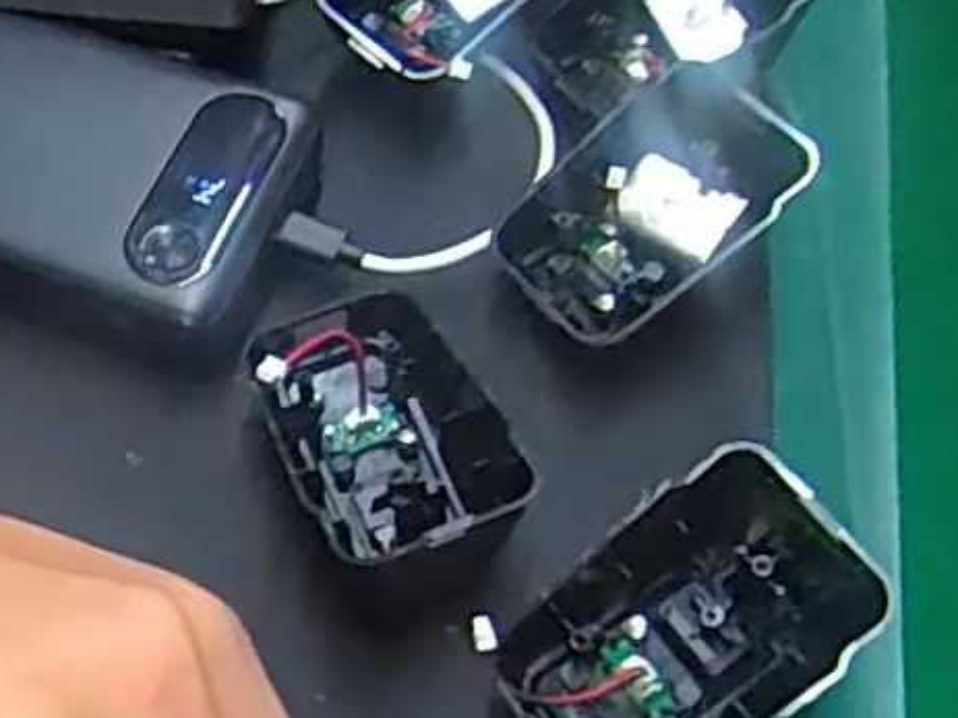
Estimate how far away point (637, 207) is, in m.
0.289
